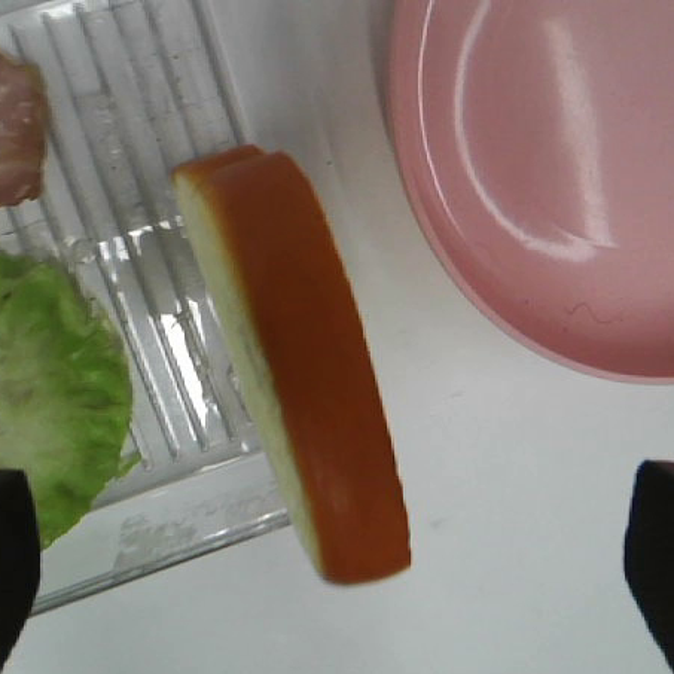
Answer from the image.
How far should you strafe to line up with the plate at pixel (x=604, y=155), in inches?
4.1 inches to the right.
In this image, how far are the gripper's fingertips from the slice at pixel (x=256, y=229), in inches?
2.2 inches.
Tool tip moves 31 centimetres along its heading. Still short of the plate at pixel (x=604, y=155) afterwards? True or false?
False.
